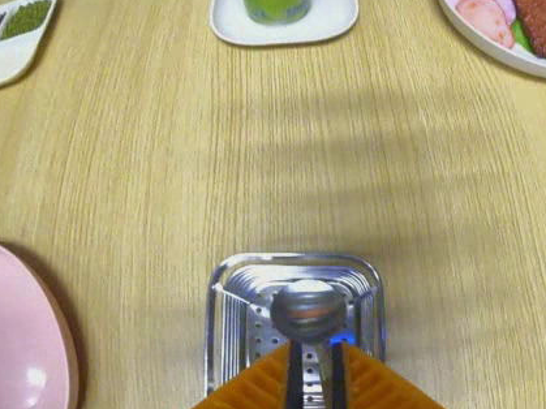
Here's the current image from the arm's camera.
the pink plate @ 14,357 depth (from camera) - 27.3 cm
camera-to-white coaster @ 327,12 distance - 35.7 cm
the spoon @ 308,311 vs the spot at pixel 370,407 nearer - The spot at pixel 370,407
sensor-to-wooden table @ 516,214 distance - 27.4 cm
